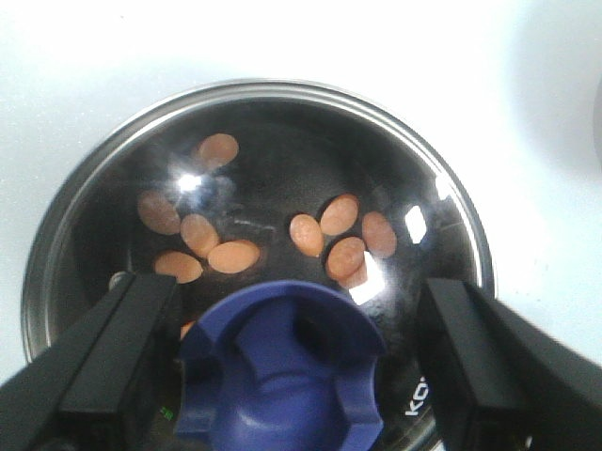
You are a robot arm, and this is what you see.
In the real scene, the point at (203,351) and the point at (572,424) are separated by 75 mm, point to point.
Between the point at (192,95) and the point at (203,351), the one that comes first in depth is the point at (203,351).
The distance from the camera to the point at (572,424) is 67 mm.
The 3D distance between the point at (31,212) and the point at (401,55) comes to 211 mm.
Comparing the point at (525,336) with the point at (401,55), the object at greater depth is the point at (401,55).
A string stretched from the point at (358,366) to the point at (192,95) would measure 100 mm.
